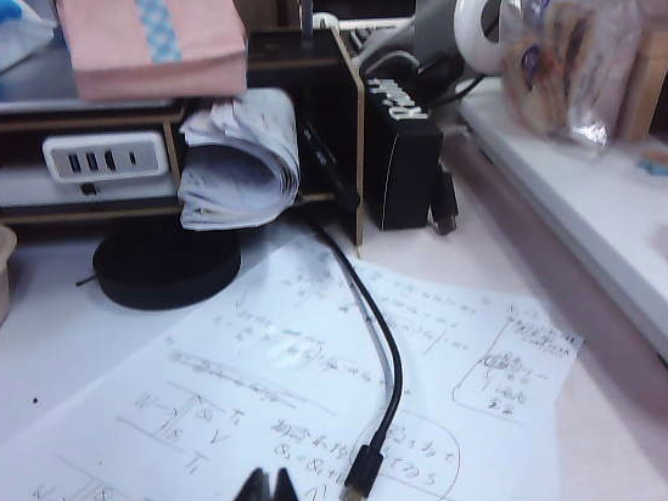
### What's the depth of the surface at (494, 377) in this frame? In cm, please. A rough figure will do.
31 centimetres

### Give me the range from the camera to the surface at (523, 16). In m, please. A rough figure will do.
0.43 metres

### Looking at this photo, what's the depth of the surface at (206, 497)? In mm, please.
245 millimetres

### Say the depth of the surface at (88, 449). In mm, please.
268 millimetres

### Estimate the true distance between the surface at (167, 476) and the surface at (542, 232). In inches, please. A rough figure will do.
13 inches

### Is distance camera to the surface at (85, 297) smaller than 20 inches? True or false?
True

